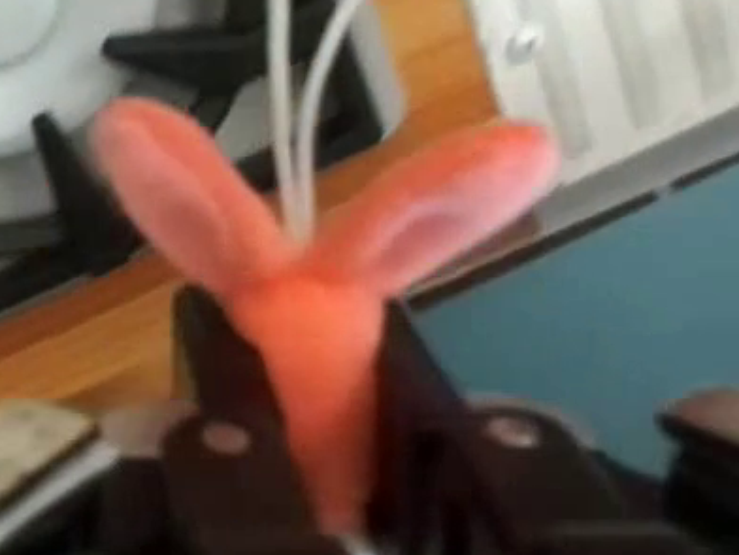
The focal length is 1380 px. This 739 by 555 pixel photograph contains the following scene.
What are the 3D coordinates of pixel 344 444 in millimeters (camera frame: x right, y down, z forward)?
(-3, 17, 146)

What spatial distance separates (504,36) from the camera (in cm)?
34.1

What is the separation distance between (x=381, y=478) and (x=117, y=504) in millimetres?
34

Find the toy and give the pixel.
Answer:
[315, 301]

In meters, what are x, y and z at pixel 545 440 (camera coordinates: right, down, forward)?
(0.015, 0.015, 0.131)

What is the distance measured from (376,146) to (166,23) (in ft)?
0.22

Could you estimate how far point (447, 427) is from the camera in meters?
0.13

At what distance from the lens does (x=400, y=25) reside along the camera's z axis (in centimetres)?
33.1

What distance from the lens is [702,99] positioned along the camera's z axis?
0.36 m

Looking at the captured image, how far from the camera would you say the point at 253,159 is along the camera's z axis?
0.31 meters

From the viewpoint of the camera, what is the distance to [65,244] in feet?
0.98

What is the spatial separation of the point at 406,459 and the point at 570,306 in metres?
0.15

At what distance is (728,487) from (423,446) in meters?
0.03

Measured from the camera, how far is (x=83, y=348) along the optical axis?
345mm

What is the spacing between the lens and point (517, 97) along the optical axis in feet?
1.14
